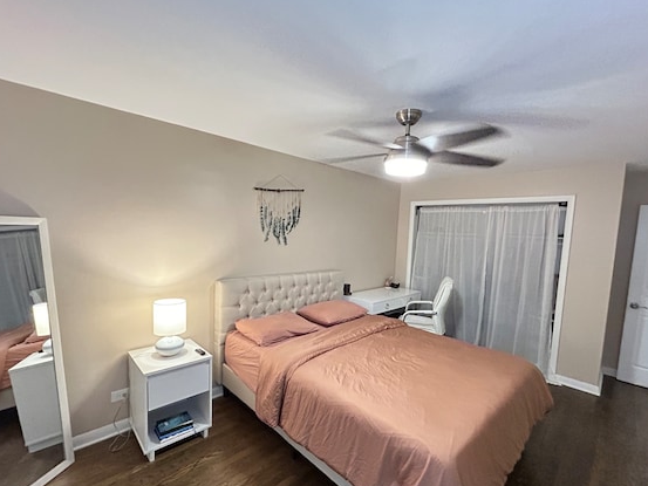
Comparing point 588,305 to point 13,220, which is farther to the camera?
point 588,305

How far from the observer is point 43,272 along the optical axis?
1.99 meters

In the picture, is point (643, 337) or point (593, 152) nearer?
point (593, 152)

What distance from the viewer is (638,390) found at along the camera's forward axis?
3389 millimetres

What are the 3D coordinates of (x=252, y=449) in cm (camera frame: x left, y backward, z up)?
(54, -230, -156)

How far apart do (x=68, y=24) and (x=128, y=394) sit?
96.4 inches

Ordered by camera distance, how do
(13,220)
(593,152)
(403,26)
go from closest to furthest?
(403,26), (13,220), (593,152)

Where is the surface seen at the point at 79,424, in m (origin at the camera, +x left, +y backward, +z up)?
(1.80, -2.25, -1.34)

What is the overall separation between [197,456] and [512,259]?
3.87 m

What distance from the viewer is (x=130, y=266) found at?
8.00 feet

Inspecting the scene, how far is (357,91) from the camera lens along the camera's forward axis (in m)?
1.82

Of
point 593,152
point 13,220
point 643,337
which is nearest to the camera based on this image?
point 13,220

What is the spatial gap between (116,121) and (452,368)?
9.95 feet

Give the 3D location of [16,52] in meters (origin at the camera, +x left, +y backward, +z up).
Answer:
(1.50, -1.59, 0.93)

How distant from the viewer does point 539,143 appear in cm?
265

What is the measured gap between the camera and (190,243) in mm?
2755

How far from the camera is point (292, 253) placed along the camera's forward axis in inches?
140

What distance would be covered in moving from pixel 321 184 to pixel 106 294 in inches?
95.3

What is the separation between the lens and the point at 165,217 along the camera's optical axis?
259cm

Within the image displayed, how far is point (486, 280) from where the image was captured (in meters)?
4.05

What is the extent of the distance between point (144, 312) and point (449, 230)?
12.5ft

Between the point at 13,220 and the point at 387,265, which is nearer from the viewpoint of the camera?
the point at 13,220

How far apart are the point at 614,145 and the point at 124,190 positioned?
13.0 feet
